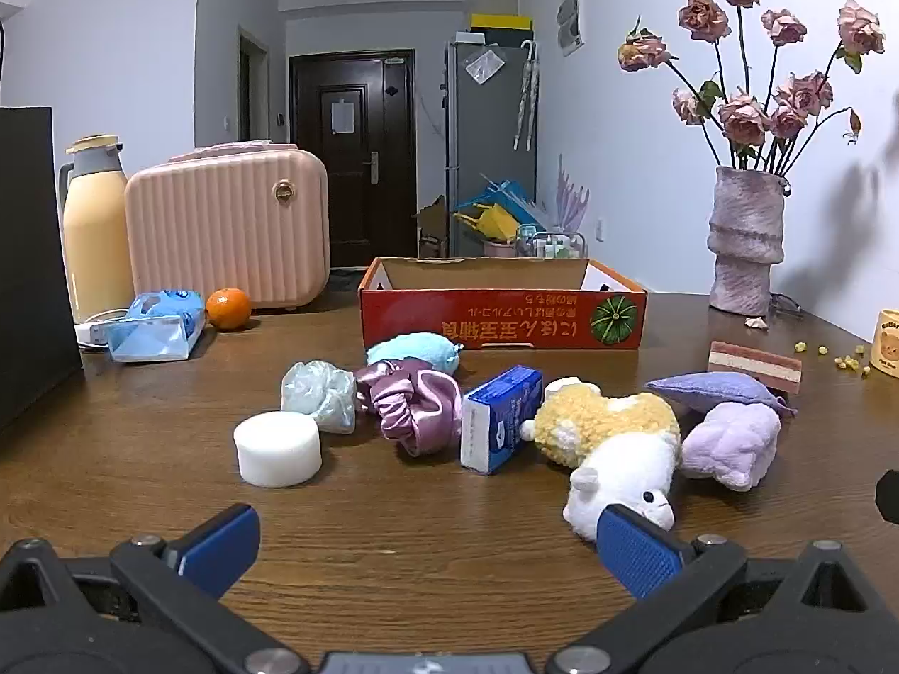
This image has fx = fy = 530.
Which of the two gets the smaller horizontal pixel coordinate, the white foam cylinder at (276, 447) or the plush toy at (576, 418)?
The white foam cylinder

A cursor meant for the plush toy was placed on the white foam cylinder at (276, 447) by mistake. Which direction, as seen in this photo, corrects it: right or left?
Right

